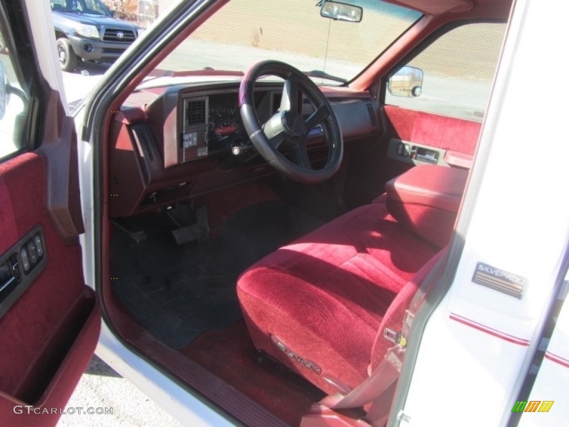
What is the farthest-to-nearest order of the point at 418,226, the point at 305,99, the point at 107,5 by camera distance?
1. the point at 107,5
2. the point at 305,99
3. the point at 418,226

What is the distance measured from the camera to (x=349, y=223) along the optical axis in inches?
87.9

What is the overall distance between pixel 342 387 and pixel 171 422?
2.78 ft

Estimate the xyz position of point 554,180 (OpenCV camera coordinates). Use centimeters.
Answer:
(46, -6, 79)

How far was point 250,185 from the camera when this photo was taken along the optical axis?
309 cm

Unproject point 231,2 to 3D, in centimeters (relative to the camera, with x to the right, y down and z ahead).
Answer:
(-24, -97, 212)

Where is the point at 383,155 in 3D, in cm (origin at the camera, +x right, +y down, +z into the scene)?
(68, -40, 318)

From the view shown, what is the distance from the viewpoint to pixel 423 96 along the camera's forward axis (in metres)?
3.00

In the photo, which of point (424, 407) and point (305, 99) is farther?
point (305, 99)

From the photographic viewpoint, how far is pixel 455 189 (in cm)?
192

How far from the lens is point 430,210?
1.95 metres

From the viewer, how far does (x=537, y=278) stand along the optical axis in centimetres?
82

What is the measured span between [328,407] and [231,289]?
1.15 metres

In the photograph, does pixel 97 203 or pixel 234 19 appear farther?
pixel 234 19

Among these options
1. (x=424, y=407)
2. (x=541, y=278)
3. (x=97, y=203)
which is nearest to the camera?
(x=541, y=278)

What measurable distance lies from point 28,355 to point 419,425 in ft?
3.48

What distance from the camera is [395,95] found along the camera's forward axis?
315 centimetres

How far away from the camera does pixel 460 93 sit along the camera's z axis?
9.23ft

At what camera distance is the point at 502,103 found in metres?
0.83

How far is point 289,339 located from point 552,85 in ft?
3.62

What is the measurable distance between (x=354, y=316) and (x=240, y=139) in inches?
38.4

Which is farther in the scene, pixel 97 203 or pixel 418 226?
pixel 418 226

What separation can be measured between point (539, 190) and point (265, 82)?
167cm
